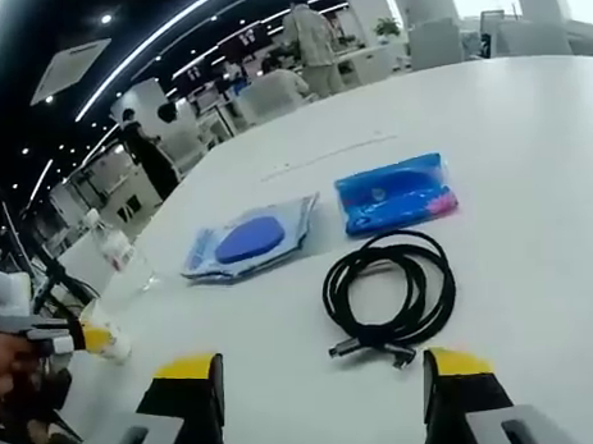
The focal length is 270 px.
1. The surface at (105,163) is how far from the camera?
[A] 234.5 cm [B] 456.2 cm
B
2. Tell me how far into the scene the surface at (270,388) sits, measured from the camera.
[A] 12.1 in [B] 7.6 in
B
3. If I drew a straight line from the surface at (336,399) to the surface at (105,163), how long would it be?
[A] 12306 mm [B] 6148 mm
B
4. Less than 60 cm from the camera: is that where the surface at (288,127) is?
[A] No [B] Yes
A
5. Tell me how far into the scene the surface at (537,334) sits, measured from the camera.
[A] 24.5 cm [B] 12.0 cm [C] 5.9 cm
B
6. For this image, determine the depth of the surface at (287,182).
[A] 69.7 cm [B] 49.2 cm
B
